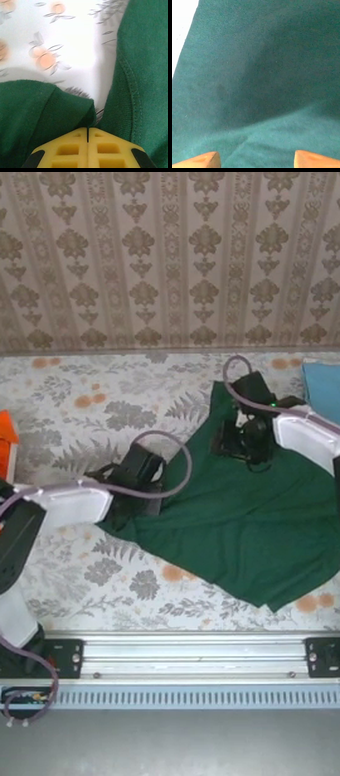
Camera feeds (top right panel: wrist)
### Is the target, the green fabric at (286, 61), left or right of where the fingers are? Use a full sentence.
Relative to my fingers, the green fabric at (286, 61) is on my right.

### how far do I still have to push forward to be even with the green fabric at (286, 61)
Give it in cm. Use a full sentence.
Along the gripper's pointing direction, the green fabric at (286, 61) lies ahead of the fingertips by 4.7 centimetres.

